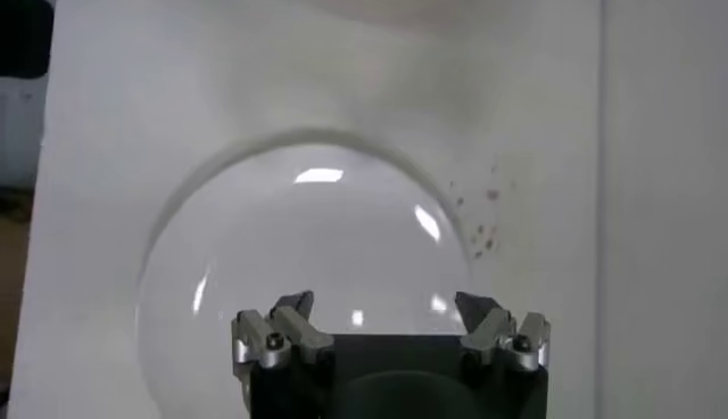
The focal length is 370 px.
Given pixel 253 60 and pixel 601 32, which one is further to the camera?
pixel 601 32

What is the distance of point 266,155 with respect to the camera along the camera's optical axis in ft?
1.154

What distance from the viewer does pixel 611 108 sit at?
449 millimetres

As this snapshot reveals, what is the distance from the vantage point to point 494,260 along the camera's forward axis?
1.341ft

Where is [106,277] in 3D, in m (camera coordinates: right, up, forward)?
(-0.229, -0.058, 0.323)

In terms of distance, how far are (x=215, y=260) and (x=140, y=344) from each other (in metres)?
0.096

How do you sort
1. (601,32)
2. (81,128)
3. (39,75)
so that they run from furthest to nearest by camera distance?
(39,75), (601,32), (81,128)

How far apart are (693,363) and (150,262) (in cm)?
50.7

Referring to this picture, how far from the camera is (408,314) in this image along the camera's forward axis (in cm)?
38.5

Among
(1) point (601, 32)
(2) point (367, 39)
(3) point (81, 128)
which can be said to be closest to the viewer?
(3) point (81, 128)

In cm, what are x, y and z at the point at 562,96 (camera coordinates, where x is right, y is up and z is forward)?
(22.9, 13.5, 43.6)

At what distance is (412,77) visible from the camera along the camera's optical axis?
0.391 m

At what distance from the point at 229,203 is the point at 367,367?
0.247 m

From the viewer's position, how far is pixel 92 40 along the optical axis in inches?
12.89

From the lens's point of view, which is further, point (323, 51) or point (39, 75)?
point (39, 75)

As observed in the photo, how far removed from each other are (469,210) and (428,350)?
271 mm

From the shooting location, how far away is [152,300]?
1.074ft

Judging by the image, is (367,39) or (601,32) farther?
(601,32)

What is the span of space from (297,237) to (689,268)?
380 mm

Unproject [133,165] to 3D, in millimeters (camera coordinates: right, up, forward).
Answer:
(-210, 41, 331)

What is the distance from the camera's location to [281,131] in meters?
0.360

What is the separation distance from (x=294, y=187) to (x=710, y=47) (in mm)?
419

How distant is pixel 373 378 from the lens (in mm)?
136
